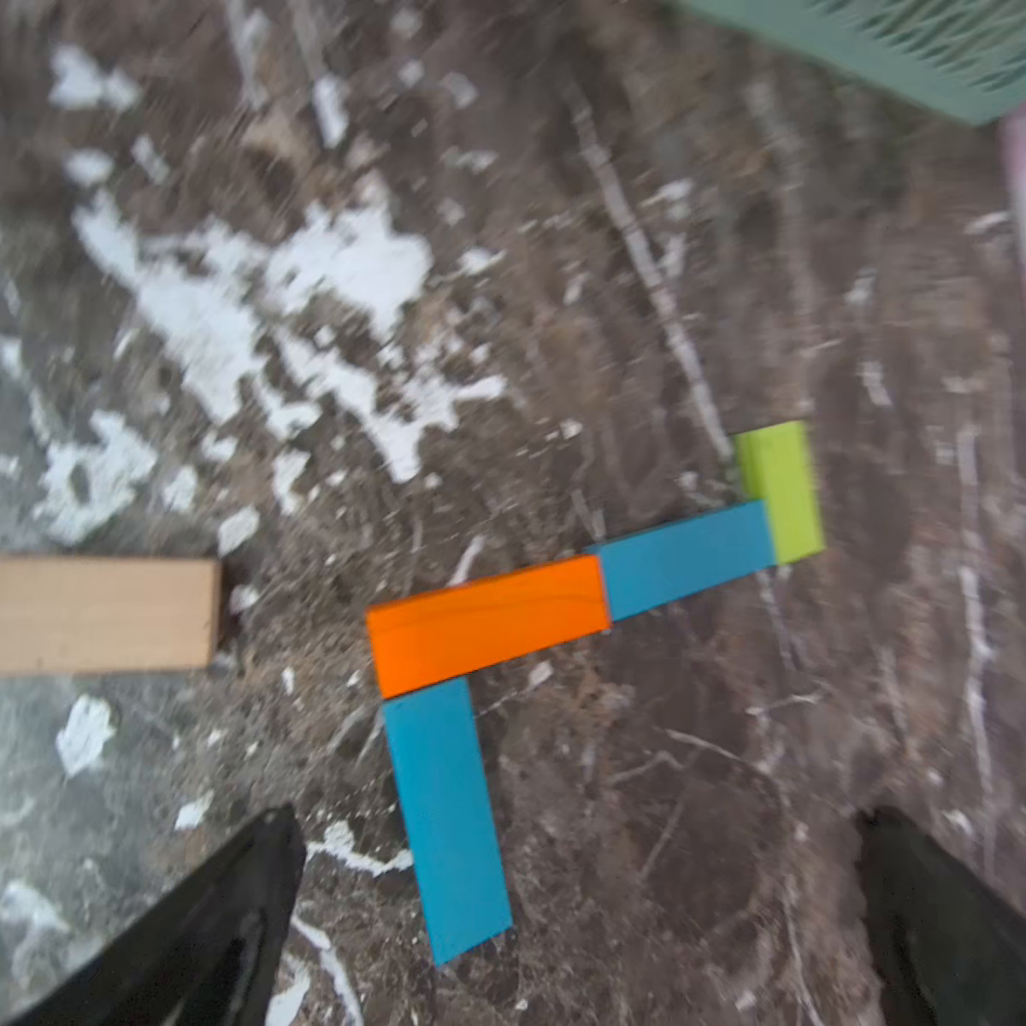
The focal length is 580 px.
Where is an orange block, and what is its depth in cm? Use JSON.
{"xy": [453, 632], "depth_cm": 20.6}
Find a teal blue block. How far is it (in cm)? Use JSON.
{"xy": [430, 732], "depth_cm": 20.1}
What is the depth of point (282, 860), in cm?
9.0
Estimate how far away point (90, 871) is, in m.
0.17
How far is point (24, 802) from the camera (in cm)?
16.7
